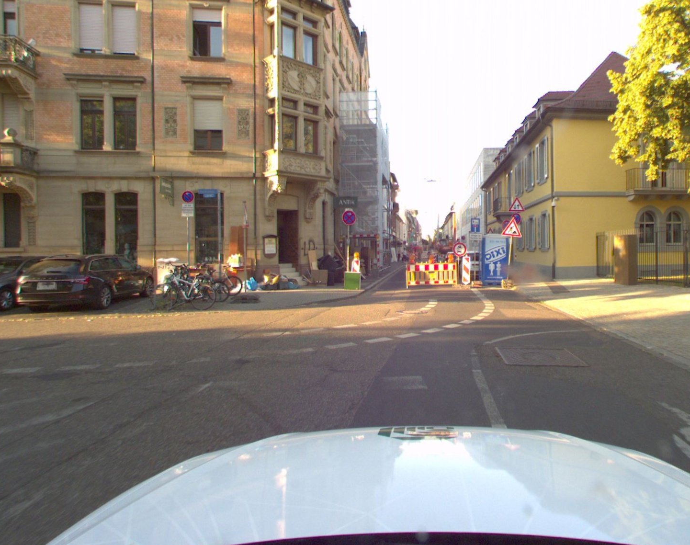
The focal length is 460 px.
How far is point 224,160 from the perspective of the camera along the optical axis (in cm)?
1938

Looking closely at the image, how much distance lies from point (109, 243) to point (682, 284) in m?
21.9

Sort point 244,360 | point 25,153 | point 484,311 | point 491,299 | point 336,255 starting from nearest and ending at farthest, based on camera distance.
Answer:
point 244,360 < point 484,311 < point 491,299 < point 25,153 < point 336,255

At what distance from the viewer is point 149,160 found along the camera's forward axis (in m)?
19.5

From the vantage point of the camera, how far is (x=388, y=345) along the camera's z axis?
7442mm

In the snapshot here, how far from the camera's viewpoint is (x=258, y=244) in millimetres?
19498

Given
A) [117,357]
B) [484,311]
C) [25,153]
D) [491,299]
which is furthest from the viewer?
[25,153]

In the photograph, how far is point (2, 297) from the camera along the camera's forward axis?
1400 cm

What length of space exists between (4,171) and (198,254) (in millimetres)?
6936

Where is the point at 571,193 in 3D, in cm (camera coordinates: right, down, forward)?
(1080, -365, 2049)

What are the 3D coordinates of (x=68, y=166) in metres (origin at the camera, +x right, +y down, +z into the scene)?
(-10.48, -4.11, 19.56)

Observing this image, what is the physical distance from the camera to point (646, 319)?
9.52 m

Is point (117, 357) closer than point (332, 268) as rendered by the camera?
Yes

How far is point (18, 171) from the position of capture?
18475 mm

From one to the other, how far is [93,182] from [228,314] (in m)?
10.6

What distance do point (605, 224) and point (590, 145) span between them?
383 cm

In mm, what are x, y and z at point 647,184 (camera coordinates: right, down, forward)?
(14669, -4157, 20403)

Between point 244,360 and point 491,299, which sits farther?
point 491,299

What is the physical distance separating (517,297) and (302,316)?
796cm

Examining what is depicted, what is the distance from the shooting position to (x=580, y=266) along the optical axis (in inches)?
817

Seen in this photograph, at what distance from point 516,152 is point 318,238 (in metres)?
15.1

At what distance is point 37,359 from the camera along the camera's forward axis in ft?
25.0

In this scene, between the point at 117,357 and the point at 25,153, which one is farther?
the point at 25,153
